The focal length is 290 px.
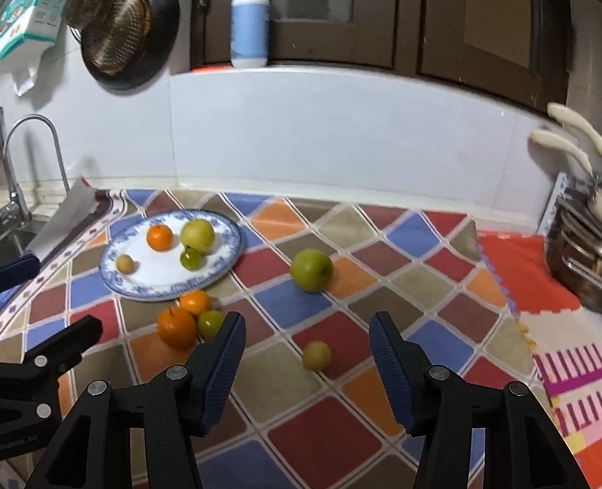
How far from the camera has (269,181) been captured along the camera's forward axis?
0.469 metres

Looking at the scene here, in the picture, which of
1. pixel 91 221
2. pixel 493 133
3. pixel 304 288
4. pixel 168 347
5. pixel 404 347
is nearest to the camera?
pixel 404 347

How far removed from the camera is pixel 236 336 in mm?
104

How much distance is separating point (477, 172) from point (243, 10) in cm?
46.3

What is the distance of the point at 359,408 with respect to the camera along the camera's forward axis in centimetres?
21.2

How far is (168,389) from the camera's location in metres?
0.066

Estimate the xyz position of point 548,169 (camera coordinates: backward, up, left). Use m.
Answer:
(-0.376, 0.141, -0.468)

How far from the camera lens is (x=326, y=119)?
40.2 centimetres

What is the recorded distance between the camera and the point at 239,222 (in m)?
0.461

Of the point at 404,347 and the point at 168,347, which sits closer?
the point at 404,347

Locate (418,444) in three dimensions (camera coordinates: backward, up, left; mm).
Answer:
(-177, -165, -95)

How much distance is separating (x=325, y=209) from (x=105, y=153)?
1.507ft

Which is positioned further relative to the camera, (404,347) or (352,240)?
(352,240)

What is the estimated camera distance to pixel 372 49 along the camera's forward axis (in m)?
0.386

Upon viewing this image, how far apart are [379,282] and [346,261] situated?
0.188ft

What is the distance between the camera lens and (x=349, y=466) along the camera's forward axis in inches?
6.59

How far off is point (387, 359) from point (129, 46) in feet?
1.686

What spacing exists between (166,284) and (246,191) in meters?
0.213

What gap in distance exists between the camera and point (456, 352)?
0.257 metres

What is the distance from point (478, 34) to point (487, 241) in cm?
38.4

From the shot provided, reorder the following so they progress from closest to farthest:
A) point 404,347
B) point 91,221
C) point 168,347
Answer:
point 404,347, point 168,347, point 91,221

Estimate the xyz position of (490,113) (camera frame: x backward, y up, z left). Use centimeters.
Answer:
(-35.2, 21.2, -30.6)

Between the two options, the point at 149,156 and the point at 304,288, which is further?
the point at 149,156
